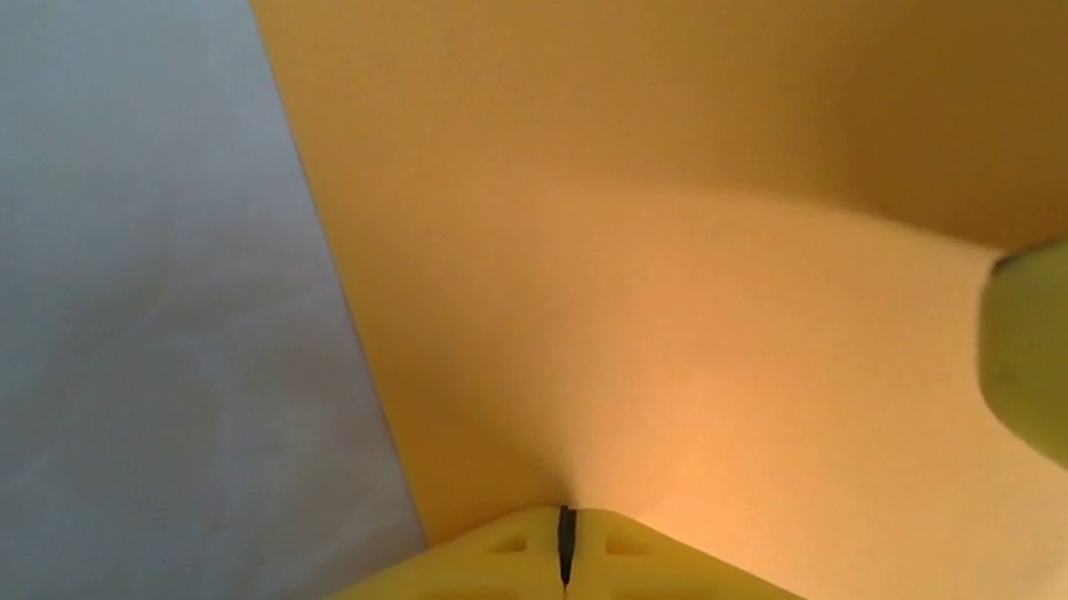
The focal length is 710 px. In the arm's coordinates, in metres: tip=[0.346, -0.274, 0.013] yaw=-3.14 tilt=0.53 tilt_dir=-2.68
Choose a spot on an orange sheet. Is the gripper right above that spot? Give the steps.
Orange sheet: at (590, 86)
Where the gripper would land: (562, 542)
Error right in the image ≈ 0.001 m
Error up in the image ≈ 0.059 m
Image right, in the arm's axes = (cos(yaw), sin(yaw)) = (cos(-3.14), sin(-3.14)) = (-1.000, -0.002)
Image up, in the arm's axes = (-sin(yaw), cos(yaw)) = (0.002, -1.000)
Move = error right * image right + error up * image up = 0.001 * (-1.000, -0.002) + 0.059 * (0.002, -1.000) = (-0.001, -0.059) m
New position = tip + move = (0.346, -0.274) + (-0.001, -0.059) = (0.345, -0.333) m
Length of the move = sqrt((-0.001)^2 + (-0.059)^2) = 0.059 m
Lined up (within 0.02 m)? 0.059 >= 0.02, so no
